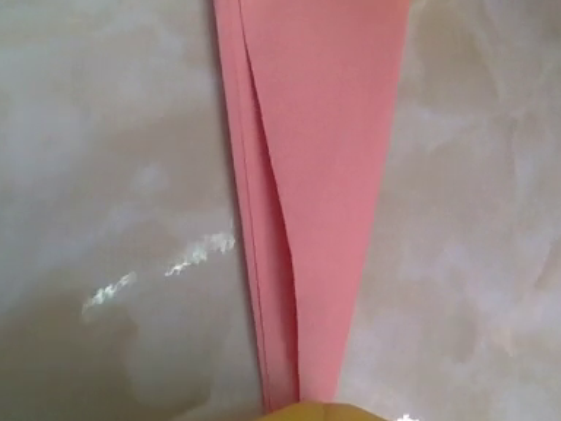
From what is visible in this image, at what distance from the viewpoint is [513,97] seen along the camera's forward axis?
13.3 centimetres

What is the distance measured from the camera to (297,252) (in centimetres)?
10.0

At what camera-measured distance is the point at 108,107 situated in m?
0.090

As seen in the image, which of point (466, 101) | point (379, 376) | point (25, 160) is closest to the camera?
point (25, 160)

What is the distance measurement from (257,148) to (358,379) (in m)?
0.044

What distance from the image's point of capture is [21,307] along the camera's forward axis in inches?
3.13

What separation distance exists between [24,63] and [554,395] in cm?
12.2

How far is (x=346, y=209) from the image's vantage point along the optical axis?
0.106 m

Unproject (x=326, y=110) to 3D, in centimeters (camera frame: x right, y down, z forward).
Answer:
(0.9, -1.9, 10.8)

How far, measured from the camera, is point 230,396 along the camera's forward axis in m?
0.090

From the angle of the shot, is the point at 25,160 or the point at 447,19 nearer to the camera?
the point at 25,160

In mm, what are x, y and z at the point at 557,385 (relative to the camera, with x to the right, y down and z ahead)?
(62, 39, 124)

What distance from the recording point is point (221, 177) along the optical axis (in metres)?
0.096

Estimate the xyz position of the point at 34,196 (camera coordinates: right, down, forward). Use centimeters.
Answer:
(-3.4, -0.2, 8.3)

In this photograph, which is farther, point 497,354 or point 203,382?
point 497,354

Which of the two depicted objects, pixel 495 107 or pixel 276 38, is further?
pixel 495 107

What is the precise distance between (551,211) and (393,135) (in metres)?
0.048

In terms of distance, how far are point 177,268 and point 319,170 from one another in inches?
1.24

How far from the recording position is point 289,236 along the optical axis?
0.326ft

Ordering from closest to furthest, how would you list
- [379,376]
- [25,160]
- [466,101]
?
[25,160] → [379,376] → [466,101]

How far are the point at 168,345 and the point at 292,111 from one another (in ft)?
0.150

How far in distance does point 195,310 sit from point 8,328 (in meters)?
0.026

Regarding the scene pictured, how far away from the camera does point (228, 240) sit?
0.095 metres
